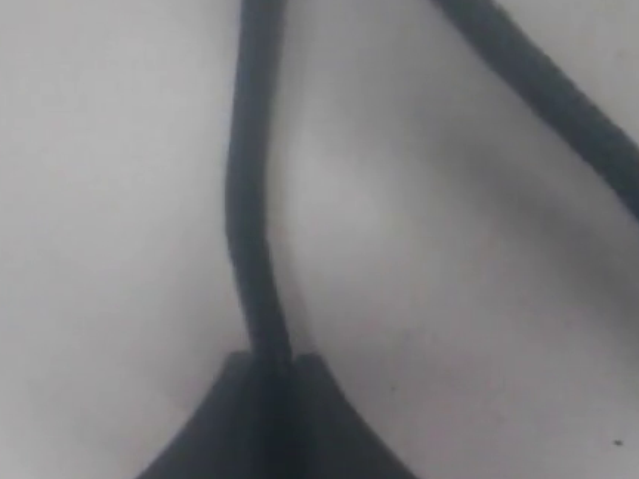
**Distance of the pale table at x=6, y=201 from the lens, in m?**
0.122 meters.

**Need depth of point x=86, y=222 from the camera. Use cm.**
12.0 centimeters.

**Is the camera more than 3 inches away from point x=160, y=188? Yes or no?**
Yes.

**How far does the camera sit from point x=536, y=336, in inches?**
4.4 inches.

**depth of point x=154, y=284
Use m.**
0.120 meters.

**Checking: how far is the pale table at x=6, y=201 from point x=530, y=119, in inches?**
3.4 inches.

